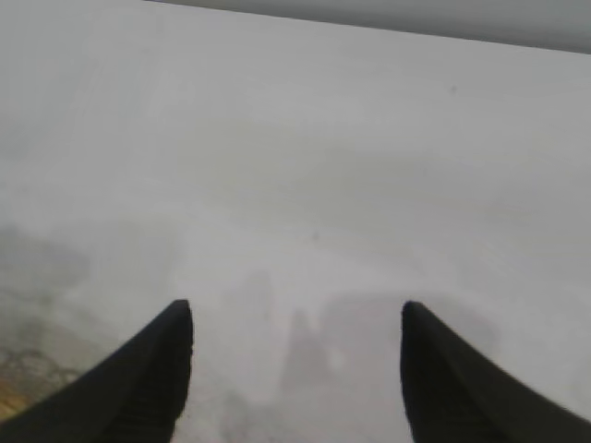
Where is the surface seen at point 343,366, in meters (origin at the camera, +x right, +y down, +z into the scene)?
(0.023, 0.078, 0.237)

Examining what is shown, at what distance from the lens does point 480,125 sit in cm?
26.9

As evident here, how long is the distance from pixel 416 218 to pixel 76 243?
20.5 cm

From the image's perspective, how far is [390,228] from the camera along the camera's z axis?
0.26 m

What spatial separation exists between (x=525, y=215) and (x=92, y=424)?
0.760ft

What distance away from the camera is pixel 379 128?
0.921 feet

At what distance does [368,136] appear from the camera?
0.920ft

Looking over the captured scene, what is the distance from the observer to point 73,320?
275 mm

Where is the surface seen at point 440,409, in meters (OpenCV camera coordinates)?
(0.028, 0.039, 0.094)

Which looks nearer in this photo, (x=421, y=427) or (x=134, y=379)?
(x=134, y=379)

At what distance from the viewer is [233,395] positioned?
0.24 metres

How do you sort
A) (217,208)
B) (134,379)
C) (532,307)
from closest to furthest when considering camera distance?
1. (134,379)
2. (532,307)
3. (217,208)

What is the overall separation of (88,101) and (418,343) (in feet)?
1.00

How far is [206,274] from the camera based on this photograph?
0.27 metres

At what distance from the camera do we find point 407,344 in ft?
0.37

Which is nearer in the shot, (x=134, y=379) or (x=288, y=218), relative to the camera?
(x=134, y=379)

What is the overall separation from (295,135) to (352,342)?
0.419 feet

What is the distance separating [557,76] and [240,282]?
214mm

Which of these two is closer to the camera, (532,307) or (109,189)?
(532,307)

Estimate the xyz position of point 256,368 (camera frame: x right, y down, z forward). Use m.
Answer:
(-0.022, 0.081, 0.245)

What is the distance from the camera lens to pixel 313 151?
0.931ft

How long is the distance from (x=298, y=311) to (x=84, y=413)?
18.3 cm

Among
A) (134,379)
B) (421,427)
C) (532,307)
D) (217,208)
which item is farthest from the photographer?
(217,208)
